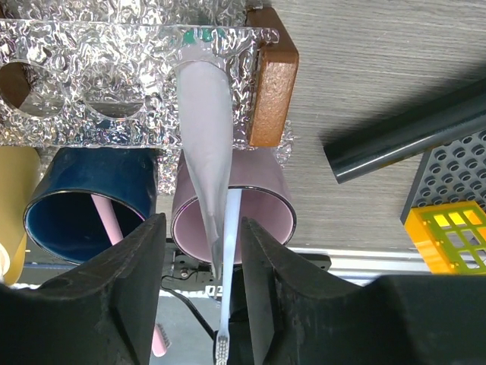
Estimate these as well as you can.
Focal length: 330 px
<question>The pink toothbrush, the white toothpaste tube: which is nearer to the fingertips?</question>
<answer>Nearer: the white toothpaste tube</answer>
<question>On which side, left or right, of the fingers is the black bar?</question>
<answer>Right!</answer>
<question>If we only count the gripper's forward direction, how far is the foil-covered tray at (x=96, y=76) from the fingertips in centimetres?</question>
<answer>Approx. 7.5 cm.</answer>
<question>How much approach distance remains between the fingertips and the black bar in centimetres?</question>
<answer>The black bar: 11.4 cm.</answer>
